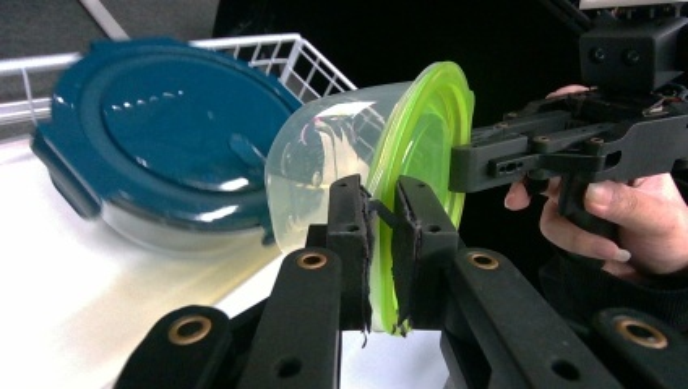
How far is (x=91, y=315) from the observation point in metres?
0.334

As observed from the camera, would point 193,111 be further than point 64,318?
No

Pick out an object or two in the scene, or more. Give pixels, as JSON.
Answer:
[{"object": "blue-lidded glass container", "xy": [154, 138]}]

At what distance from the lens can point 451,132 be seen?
0.174 metres

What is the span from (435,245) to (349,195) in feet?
0.098

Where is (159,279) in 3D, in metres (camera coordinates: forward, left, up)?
(0.382, 0.201, -0.092)

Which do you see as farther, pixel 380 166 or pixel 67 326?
pixel 67 326

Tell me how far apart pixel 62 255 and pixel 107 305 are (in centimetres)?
7.0

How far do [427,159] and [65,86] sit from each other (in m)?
0.192

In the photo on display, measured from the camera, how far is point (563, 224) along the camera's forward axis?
0.232 m

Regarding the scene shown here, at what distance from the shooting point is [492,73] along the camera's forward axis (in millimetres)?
1058

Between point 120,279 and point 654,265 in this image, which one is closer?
point 654,265

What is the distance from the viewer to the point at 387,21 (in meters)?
1.172

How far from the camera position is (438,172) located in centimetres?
18.1

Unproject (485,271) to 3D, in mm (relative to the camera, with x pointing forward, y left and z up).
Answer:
(68, -27, -15)

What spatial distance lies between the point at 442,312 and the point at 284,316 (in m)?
0.040

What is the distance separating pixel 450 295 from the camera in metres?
0.075

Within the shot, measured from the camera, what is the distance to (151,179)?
0.182 metres
